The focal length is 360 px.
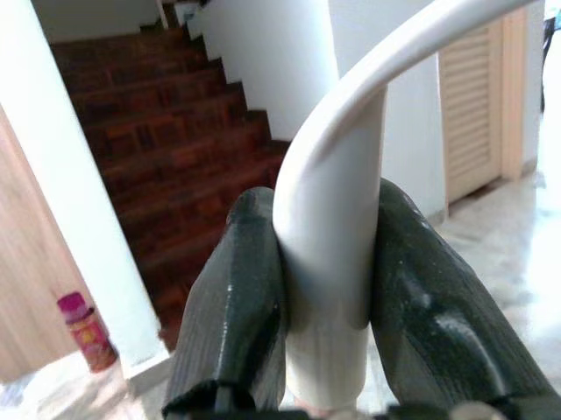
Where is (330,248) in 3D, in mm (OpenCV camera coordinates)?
(9, 8, 66)

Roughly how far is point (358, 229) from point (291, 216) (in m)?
0.01

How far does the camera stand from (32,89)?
0.84 meters

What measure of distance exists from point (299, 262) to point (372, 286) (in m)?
0.02

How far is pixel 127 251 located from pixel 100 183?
206mm

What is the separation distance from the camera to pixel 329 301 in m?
0.07

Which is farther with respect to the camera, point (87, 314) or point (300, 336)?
point (87, 314)

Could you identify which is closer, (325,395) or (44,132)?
(325,395)

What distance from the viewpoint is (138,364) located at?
3.584 feet

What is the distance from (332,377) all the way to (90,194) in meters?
0.99

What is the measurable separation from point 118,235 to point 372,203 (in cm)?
102.8

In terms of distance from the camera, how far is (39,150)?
868mm

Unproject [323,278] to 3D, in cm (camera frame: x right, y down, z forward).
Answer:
(0.8, 1.5, 6.9)

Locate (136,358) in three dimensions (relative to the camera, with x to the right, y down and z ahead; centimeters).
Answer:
(-45.0, 48.0, 108.6)

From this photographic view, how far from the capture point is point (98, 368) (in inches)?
49.04

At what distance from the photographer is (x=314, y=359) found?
8.3 centimetres

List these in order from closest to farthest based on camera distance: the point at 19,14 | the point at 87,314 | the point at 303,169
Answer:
1. the point at 303,169
2. the point at 19,14
3. the point at 87,314

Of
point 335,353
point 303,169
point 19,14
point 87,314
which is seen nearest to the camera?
point 303,169

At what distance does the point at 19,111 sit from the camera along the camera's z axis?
841mm

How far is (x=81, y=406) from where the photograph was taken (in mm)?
1117

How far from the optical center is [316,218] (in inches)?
2.49

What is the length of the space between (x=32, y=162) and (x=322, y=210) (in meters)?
1.02

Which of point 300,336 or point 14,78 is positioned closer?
point 300,336
